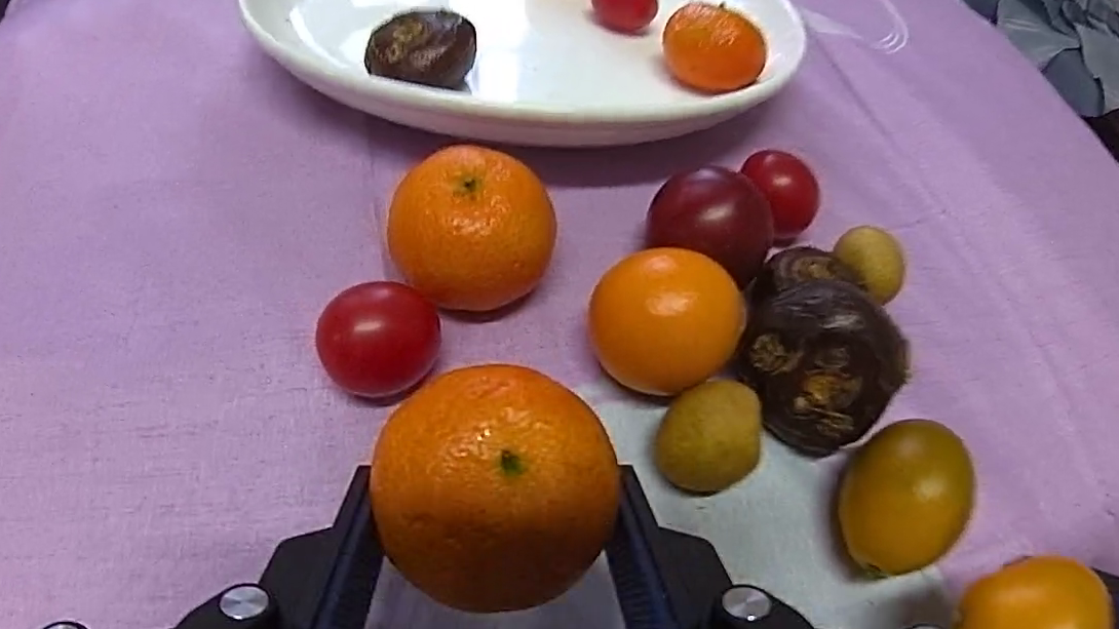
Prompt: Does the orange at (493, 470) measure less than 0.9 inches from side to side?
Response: No.

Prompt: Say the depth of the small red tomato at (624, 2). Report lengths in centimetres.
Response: 25.2 centimetres.

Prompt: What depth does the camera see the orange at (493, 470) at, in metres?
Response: 0.096 metres.

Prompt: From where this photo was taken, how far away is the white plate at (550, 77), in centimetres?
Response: 24.0 centimetres.

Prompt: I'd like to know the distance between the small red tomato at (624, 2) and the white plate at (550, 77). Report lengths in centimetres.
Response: 5.8 centimetres.

